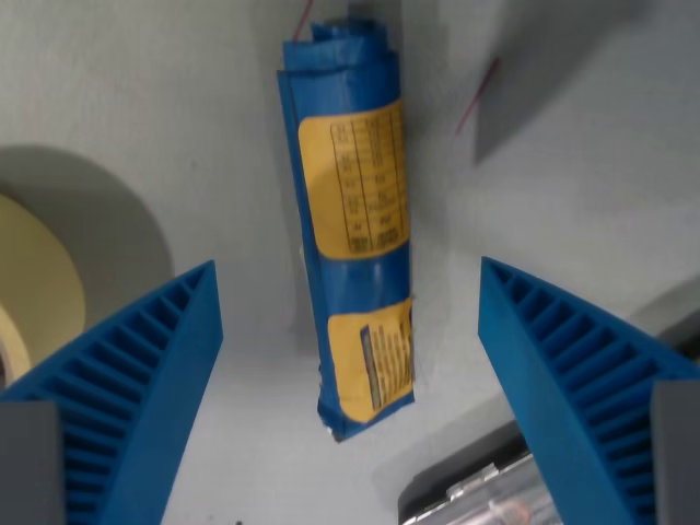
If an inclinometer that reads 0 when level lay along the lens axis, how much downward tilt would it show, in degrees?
65°.
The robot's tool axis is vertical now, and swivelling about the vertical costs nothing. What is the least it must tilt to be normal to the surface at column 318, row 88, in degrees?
21°.
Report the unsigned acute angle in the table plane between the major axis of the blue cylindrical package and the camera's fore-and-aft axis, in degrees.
4°.
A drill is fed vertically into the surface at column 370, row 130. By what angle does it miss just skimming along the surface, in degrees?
75°.
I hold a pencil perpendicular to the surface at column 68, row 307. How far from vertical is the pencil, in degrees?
89°.
